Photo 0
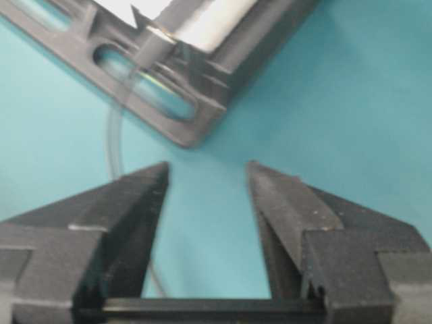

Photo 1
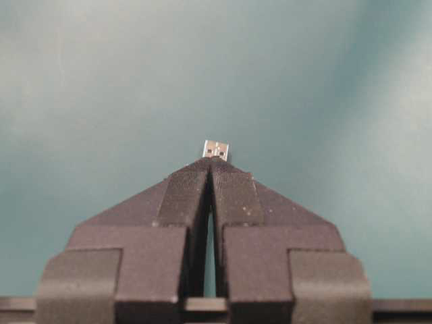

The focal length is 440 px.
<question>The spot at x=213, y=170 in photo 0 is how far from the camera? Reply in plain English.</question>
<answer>Estimated at 25 cm.</answer>
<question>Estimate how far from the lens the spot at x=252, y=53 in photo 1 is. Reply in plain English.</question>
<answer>About 24 cm.</answer>
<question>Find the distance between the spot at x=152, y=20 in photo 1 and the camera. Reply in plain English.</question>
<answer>I'd estimate 25 cm.</answer>
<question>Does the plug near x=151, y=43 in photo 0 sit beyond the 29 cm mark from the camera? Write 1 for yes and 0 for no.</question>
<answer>0</answer>
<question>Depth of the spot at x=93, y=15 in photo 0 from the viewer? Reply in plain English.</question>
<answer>26 cm.</answer>
